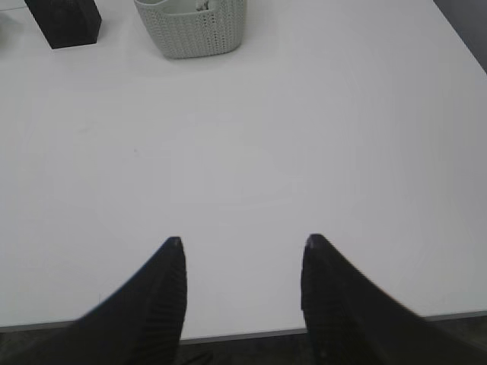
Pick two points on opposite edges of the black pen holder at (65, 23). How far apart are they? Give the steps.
Physical span ≈ 9.2 cm
Opposite edges: (38, 24), (100, 24)
Apparent span = 100 - 38 = 62 px
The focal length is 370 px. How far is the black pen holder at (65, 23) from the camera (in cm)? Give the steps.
Distance = focal length × physical span / apparent span = 370 × 9.2 / 62 = 54.9 cm
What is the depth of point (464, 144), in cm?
41.2
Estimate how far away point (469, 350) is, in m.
0.062
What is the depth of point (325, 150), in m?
0.423
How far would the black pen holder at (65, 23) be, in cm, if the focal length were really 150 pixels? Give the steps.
Distance = focal length × physical span / apparent span = 150 × 9.2 / 62 = 22.3 cm
